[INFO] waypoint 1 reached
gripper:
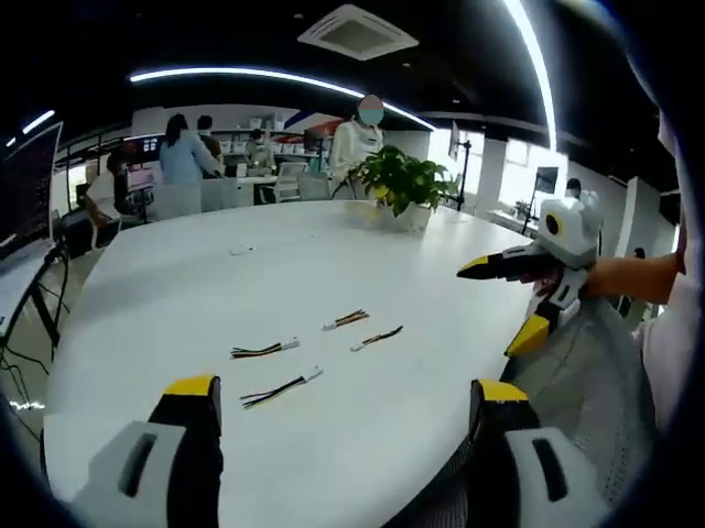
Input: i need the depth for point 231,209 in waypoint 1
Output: ~1004 mm
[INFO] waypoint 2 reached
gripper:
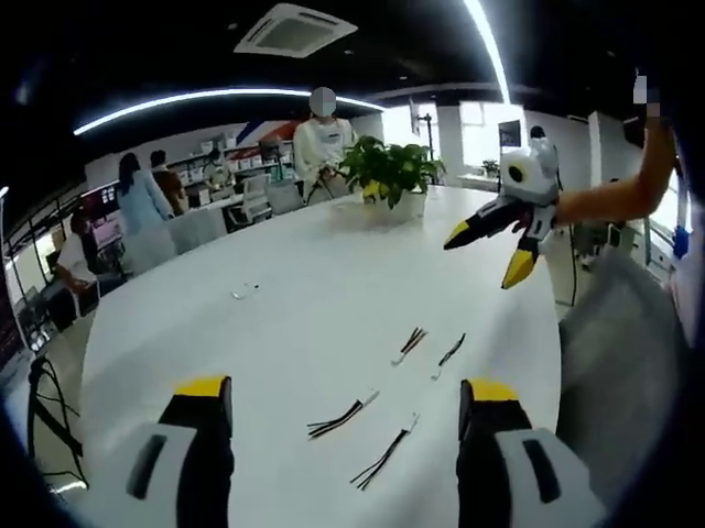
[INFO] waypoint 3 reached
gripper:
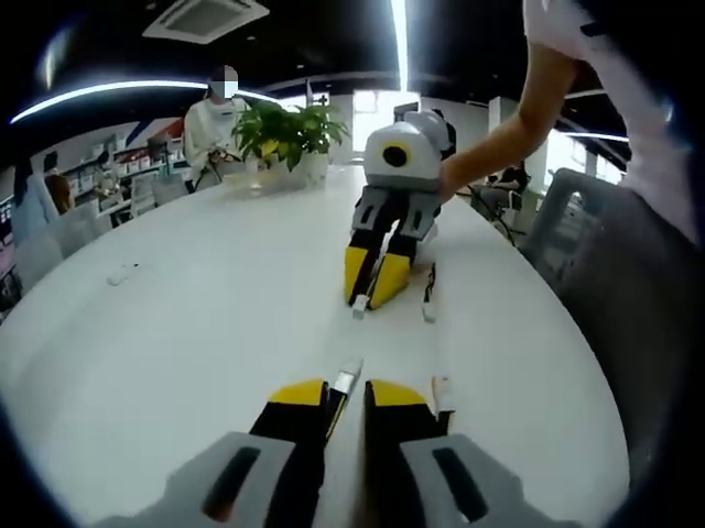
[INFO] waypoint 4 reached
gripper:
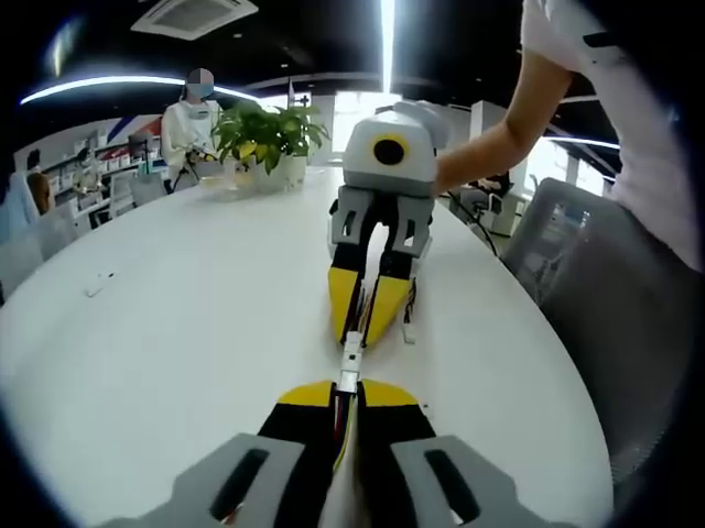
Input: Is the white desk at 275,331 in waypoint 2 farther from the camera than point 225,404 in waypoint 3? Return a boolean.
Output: True
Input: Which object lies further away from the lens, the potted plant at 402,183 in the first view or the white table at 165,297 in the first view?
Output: The potted plant
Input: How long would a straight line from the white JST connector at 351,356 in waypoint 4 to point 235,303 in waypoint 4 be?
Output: ~127 mm
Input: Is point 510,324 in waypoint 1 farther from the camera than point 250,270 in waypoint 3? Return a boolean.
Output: True
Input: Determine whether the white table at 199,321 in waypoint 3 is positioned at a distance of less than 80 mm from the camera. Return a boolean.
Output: False
